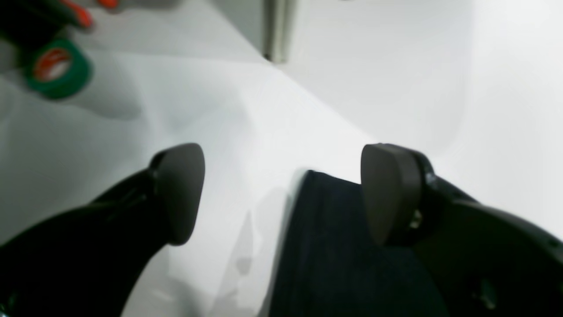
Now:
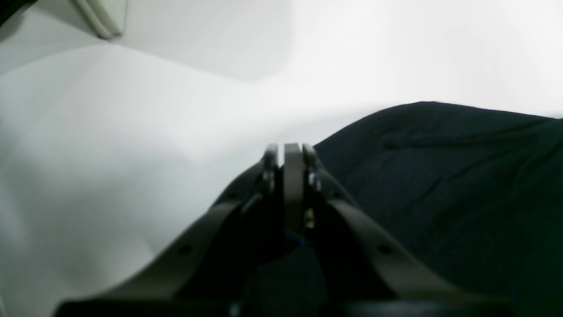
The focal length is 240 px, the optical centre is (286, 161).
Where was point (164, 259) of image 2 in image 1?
on the gripper
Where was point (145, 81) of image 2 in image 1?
[300, 121]
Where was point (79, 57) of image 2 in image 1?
[240, 71]
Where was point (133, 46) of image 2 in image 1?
[296, 78]
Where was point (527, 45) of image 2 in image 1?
out of view
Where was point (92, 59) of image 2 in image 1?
[252, 78]
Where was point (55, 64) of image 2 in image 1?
[214, 70]
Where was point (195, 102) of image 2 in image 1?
[346, 165]
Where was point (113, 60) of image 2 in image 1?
[273, 87]
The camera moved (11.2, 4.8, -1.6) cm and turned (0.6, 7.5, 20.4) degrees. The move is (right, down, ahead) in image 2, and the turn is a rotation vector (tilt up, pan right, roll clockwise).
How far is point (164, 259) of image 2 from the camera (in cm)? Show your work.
Same point in image 1: it moves with the camera, so can't triangulate
Estimated depth ≈ 5.9 cm
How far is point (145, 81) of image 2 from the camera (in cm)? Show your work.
Same point in image 1: (300, 121)
Lens distortion: small
Corrected for the turn = (300, 121) rotated by (-0.6, -7.5, -20.4) degrees = (255, 127)
Shift in x = 255 - 145 = 110 px
Pixels from centre = 255 - 286 = -31 px
Depth = (focal length * move right - pixels from centre * move ahead) / shift = (240 * 11.2 - (-31) * (-1.6)) / 110 = (2688 - 49.6) / 110 = 2638.4 / 110 = 24.0 cm
